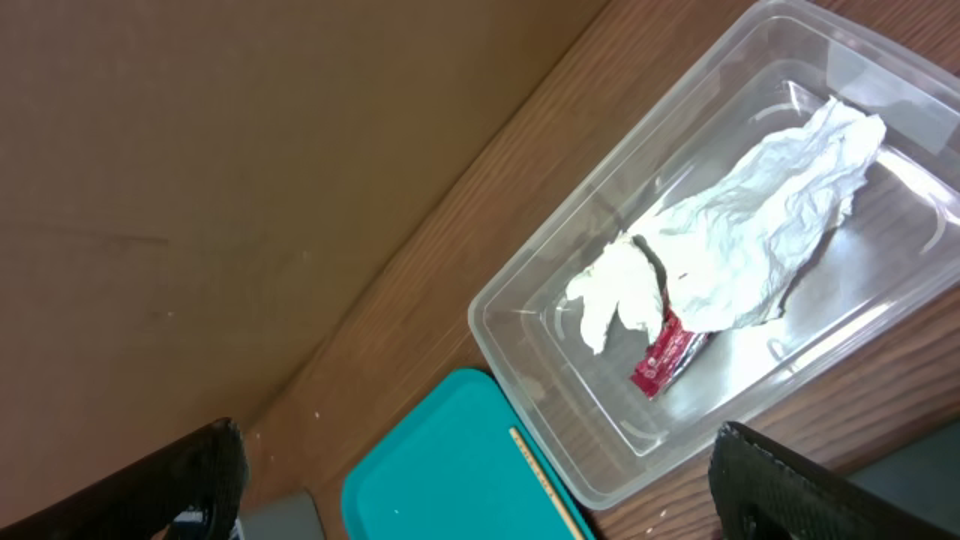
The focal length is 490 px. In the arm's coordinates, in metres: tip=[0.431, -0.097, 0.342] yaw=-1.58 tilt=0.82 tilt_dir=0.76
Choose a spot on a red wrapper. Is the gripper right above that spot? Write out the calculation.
Red wrapper: at (678, 344)
Where the gripper would land: (747, 359)
Offset right in the image ~ -0.042 m
Offset up in the image ~ 0.011 m
Image right, in the arm's axes = (cos(yaw), sin(yaw)) = (cos(-1.58), sin(-1.58)) = (-0.009, -1.000)
Image up, in the arm's axes = (-sin(yaw), cos(yaw)) = (1.000, -0.009)
Move = offset right * image right + offset up * image up = -0.042 * (-0.009, -1.000) + 0.011 * (1.000, -0.009) = (0.011, 0.042) m
Goal = tip + move = (0.431, -0.097) + (0.011, 0.042) = (0.442, -0.055) m
Length of the move = sqrt(0.011**2 + 0.042**2) = 0.043 m
Lined up (within 0.02 m)? 0.043 >= 0.02, so no
